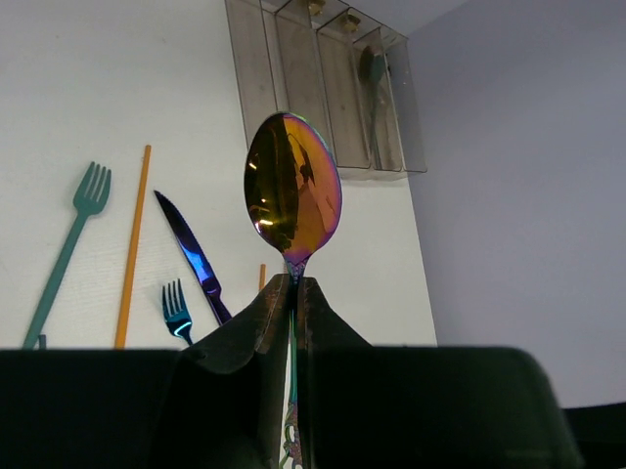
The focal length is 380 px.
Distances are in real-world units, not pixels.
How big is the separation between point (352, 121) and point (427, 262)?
1.034ft

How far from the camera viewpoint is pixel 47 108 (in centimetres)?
30.2

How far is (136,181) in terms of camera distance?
34.6cm

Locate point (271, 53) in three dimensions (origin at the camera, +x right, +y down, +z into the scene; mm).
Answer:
(-48, -241, 487)

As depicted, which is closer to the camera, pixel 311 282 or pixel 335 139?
pixel 311 282

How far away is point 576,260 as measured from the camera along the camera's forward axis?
57.5 centimetres

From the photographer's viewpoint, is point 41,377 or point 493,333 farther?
point 493,333

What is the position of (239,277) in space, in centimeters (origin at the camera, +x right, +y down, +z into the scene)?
(-7.5, 3.9, 41.3)

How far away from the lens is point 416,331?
648 mm

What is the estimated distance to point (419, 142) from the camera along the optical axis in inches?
28.47

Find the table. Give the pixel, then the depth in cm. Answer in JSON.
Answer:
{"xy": [97, 97], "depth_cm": 33.0}

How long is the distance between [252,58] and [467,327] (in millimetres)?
578

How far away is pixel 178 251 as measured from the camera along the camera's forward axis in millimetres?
367

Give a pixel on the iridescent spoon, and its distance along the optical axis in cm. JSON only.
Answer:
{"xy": [291, 191], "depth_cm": 12.9}

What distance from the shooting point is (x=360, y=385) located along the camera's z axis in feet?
0.113

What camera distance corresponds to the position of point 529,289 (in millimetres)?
624

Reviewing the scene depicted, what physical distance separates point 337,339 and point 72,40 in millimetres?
370

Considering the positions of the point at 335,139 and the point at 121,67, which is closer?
the point at 121,67

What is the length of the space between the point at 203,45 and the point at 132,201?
0.199m
